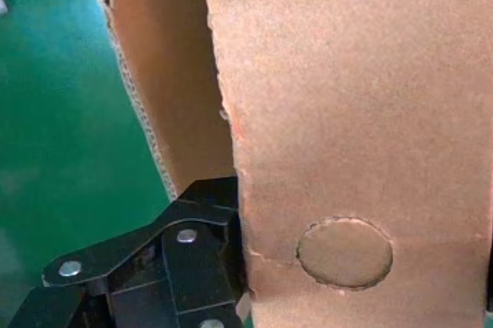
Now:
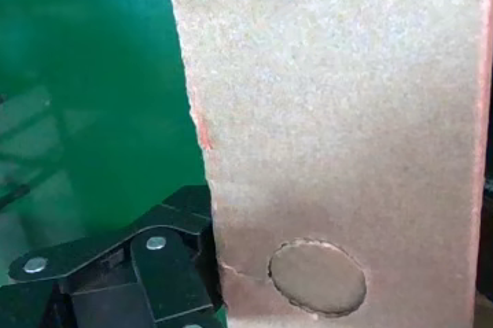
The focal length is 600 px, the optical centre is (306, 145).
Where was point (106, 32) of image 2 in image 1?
[23, 80]
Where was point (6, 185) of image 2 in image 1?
out of view
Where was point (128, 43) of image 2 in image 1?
[47, 87]
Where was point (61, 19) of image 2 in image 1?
out of view
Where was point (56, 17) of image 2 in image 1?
out of view
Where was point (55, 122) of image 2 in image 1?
out of view
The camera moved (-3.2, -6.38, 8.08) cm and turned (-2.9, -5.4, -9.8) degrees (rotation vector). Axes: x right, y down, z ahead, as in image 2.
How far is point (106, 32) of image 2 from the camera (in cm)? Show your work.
Same point in image 1: (23, 80)
Lens distortion: small
Corrected for the turn = (23, 80) rotated by (2.9, 5.4, 9.8) degrees = (104, 11)
Shift in y = 11 - 32 = -21 px
Pixels from centre = 11 - 145 = -134 px
Depth = (focal length * move down - pixels from centre * move ahead) / shift = (600 * (-6.38) - (-134) * 8.08) / (-21) = (-3828 - (-1082.72)) / (-21) = -2745.28 / (-21) = 130.7 cm
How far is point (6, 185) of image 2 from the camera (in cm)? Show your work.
Same point in image 1: out of view, so can't triangulate
Estimated depth: about 172.5 cm
